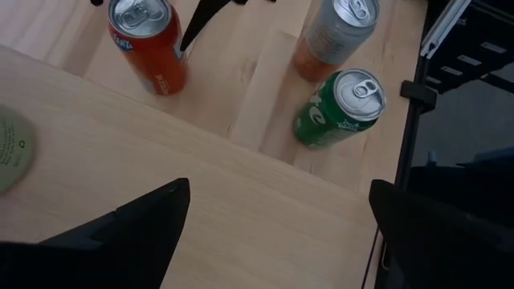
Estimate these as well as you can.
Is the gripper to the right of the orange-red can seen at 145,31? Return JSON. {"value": true}
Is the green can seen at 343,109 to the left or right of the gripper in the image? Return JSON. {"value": "right"}
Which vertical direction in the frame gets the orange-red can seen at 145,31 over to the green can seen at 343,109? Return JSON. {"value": "down"}
